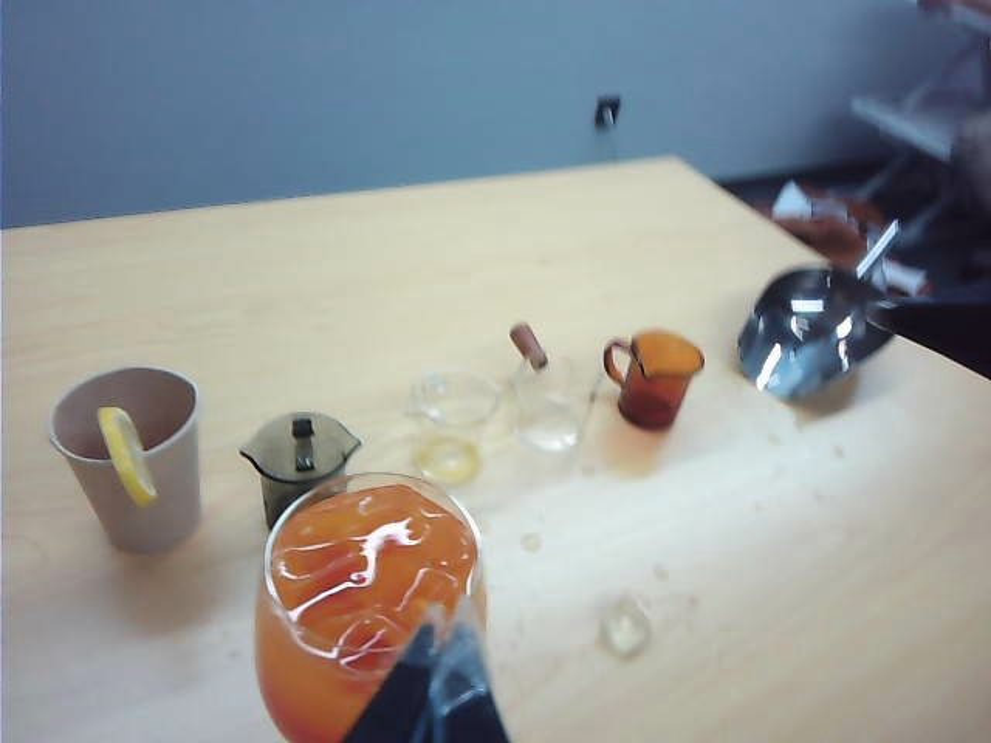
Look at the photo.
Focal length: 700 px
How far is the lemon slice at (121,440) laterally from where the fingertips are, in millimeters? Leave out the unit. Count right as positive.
-176

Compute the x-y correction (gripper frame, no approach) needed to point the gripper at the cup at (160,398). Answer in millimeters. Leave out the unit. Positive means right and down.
-199, 136

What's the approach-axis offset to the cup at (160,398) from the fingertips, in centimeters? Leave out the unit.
29.1

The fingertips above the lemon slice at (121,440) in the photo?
no

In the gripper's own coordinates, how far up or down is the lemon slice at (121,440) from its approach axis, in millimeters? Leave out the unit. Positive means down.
111

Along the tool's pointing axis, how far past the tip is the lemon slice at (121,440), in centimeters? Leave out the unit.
21.1

